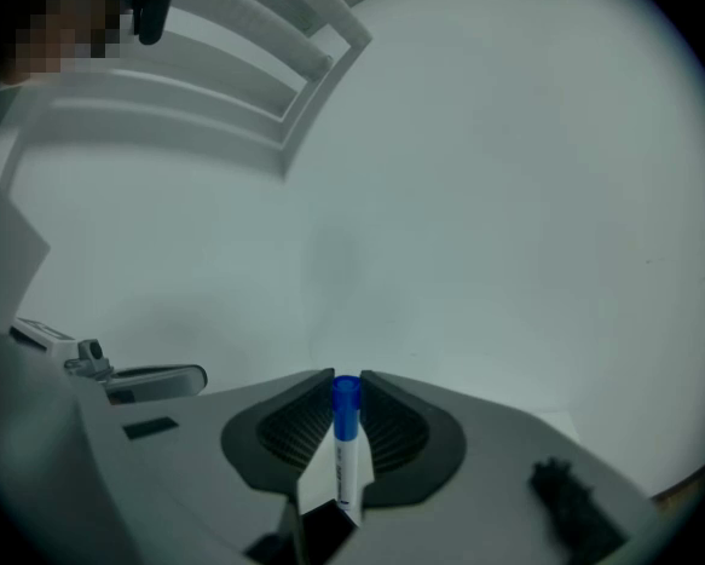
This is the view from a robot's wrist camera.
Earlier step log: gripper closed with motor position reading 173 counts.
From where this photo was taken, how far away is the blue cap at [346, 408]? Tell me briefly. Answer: It's 100 mm away.
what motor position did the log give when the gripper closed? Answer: 173 counts
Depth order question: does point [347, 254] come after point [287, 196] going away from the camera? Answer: no
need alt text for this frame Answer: Wrist-camera view of a gripper holding a marker over a plain pale surface.
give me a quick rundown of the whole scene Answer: A gripper with dark pads is at the bottom of the frame, holding a white and blue marker. Behind it is a mostly empty pale surface, with a white slatted structure at upper left and a grey clamp-like part at lower left. The corners are dark from the wide lens, and a patch at the top left is pixelated.
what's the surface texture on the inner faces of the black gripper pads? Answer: They're covered in a fine ribbed, grid-like texture.
